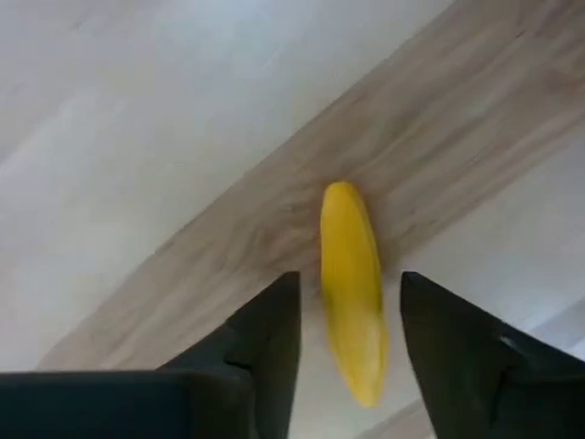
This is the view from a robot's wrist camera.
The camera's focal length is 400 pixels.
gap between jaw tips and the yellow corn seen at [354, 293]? 0.3 inches
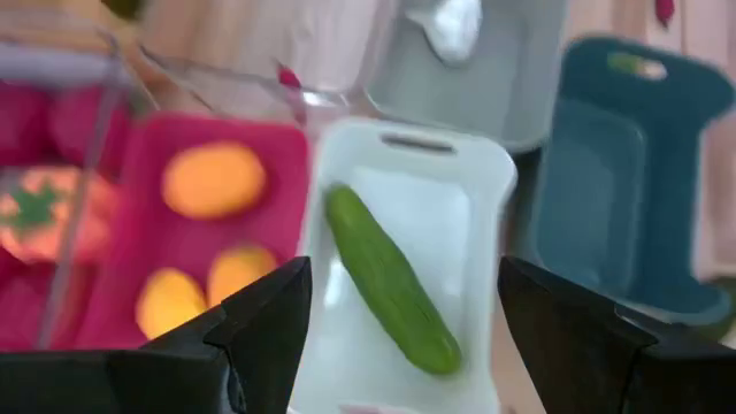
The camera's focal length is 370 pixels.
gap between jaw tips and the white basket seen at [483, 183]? 8.2 inches
